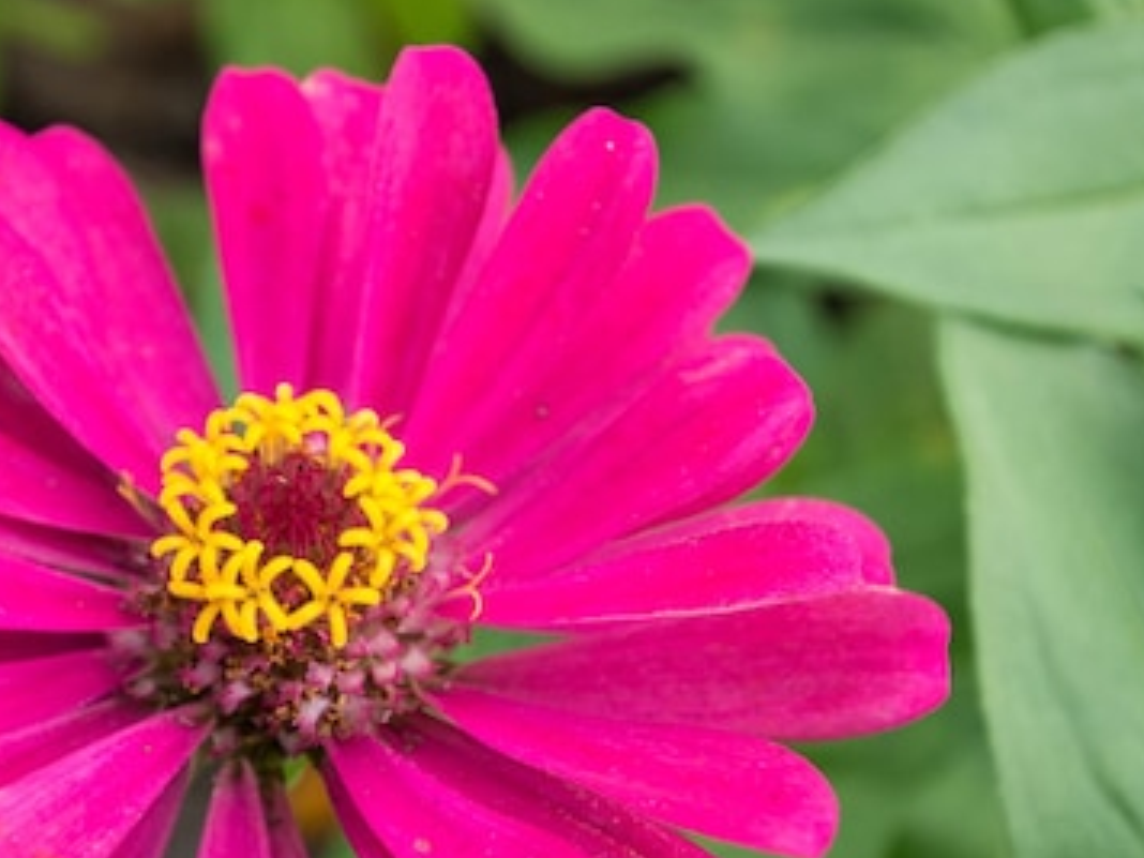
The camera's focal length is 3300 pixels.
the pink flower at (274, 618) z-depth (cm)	17.7
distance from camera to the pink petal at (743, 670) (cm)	16.8
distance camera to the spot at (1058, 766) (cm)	17.7
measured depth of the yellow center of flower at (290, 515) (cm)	18.1
